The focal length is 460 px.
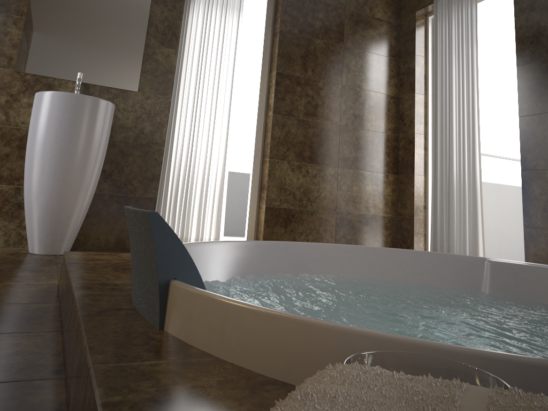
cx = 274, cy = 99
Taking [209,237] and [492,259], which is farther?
[209,237]

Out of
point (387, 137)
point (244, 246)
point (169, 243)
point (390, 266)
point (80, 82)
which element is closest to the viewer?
point (169, 243)

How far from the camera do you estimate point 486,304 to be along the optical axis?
64.2 inches

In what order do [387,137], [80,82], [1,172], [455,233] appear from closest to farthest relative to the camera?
[1,172] → [80,82] → [455,233] → [387,137]

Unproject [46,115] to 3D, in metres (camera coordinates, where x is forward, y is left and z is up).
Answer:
(2.61, 1.28, -0.09)

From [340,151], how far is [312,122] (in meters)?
0.35

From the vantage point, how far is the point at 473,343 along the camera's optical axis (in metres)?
1.06

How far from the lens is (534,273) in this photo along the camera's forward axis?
73.0 inches

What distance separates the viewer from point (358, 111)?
4.03 m

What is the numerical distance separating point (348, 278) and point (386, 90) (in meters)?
2.46

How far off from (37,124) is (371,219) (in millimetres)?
2658

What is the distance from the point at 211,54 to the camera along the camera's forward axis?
350 cm

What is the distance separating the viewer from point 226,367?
0.68 meters

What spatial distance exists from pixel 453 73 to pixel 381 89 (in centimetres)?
69

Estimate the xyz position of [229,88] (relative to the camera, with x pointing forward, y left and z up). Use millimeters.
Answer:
(3503, 334, 80)

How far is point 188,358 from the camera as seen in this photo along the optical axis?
702mm

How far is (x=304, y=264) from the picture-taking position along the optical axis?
2.03 m

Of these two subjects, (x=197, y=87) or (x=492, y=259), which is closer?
(x=492, y=259)

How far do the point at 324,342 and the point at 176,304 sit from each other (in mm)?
320

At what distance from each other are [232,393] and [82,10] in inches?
119

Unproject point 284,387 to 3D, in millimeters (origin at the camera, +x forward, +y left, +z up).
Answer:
(618, -15, -386)

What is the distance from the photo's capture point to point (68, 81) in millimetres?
3059

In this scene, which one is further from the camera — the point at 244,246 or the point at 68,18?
the point at 68,18
